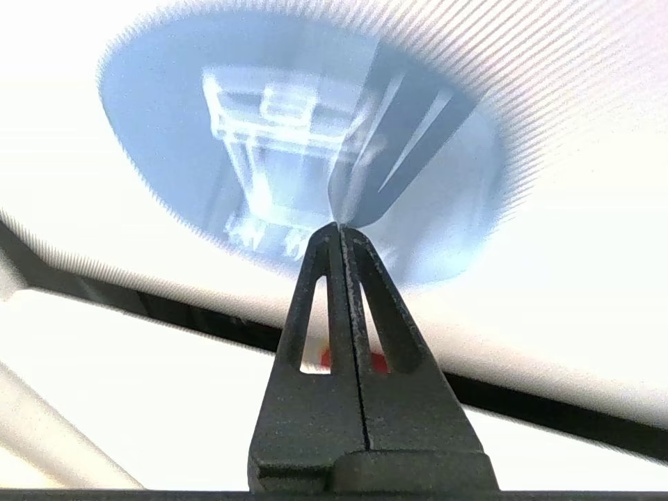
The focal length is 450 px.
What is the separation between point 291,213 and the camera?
0.155 m

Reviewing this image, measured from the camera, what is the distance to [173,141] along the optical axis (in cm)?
14.2

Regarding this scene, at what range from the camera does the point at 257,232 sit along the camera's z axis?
0.170m

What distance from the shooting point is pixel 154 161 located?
6.04 inches

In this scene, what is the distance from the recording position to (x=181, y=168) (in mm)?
152

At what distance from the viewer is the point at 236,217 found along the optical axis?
167mm
